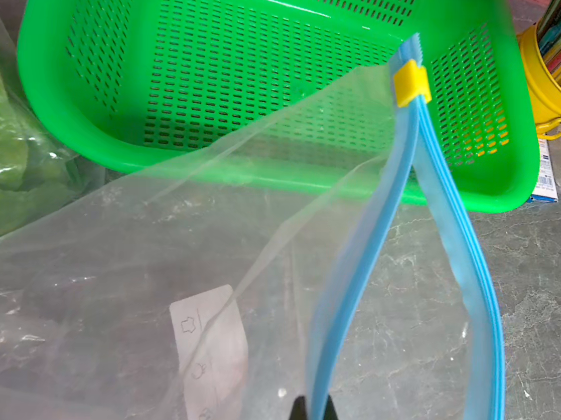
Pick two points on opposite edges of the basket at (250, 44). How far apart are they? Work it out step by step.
True size ≈ 37.6 cm
Opposite edges: (24, 19), (524, 75)
Apparent size = √((524 - 24)² + (75 - 19)²) = 503 px
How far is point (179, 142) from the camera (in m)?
0.287
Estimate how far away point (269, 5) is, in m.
0.354
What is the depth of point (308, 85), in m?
0.345
